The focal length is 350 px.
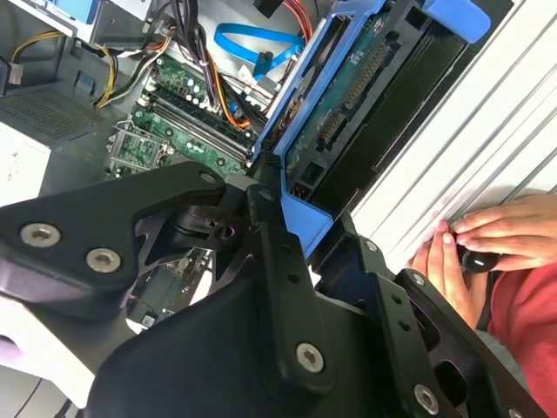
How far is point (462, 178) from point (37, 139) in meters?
0.487

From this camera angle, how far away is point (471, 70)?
1.309 ft

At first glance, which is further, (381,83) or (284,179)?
(284,179)

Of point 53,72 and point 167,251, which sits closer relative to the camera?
point 167,251

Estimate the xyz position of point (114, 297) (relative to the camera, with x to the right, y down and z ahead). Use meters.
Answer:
(-0.030, 0.017, 0.064)

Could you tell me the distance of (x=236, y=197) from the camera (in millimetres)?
120

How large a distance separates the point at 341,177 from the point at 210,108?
313 millimetres

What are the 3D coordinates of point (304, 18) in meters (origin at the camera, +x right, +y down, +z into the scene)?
(0.024, -0.166, 0.302)

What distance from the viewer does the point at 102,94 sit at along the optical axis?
41.1 cm

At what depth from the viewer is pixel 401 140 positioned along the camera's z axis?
11.9 centimetres

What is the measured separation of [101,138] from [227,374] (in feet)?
1.351

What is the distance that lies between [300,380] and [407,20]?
105mm

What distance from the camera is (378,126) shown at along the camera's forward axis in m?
0.117

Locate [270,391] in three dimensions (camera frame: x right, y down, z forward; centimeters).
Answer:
(-0.1, 3.3, 6.1)

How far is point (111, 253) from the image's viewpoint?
2.69 inches

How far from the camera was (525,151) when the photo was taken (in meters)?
0.433

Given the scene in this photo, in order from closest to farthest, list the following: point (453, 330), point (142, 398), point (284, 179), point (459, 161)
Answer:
point (142, 398)
point (453, 330)
point (284, 179)
point (459, 161)

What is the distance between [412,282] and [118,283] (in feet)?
0.288

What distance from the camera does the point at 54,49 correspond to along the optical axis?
0.406 m

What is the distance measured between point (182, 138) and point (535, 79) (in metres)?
0.430

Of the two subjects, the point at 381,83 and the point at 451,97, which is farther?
the point at 451,97

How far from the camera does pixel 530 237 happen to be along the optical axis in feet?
1.328

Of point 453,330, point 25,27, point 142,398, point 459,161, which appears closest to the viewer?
point 142,398
